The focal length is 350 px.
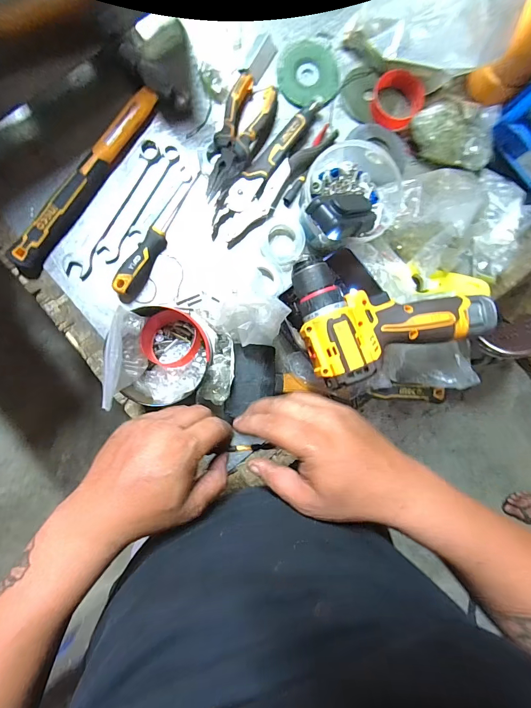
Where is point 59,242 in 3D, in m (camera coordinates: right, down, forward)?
(-0.270, -0.145, 0.454)

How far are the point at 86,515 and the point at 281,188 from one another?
1.423 feet

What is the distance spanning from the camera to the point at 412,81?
1.544 feet

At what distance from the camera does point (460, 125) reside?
0.465 meters

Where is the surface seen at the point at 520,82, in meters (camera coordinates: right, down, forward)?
(0.338, -0.360, 0.460)

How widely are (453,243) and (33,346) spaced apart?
126.0 centimetres

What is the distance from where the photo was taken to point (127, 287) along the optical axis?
44.6cm

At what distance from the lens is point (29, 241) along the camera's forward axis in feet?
1.418

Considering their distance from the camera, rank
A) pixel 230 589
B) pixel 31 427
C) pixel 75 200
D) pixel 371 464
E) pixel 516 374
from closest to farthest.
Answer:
pixel 230 589, pixel 371 464, pixel 75 200, pixel 31 427, pixel 516 374

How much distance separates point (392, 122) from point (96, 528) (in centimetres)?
58.3

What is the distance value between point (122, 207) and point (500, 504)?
1.655 metres

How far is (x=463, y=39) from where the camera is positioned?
1.185ft

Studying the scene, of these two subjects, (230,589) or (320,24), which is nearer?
(230,589)

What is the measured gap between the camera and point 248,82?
18.12 inches

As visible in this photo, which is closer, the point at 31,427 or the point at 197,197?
the point at 197,197

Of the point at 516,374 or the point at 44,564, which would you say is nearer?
the point at 44,564

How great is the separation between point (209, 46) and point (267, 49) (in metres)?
0.080

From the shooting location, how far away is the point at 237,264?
480 millimetres

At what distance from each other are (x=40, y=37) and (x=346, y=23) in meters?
0.428

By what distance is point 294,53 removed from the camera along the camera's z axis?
0.478 metres

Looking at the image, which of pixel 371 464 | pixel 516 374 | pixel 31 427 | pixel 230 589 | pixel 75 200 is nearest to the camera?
pixel 230 589

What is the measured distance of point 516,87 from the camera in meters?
0.466

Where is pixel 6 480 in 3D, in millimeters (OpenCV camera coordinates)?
(-868, 424, 1160)
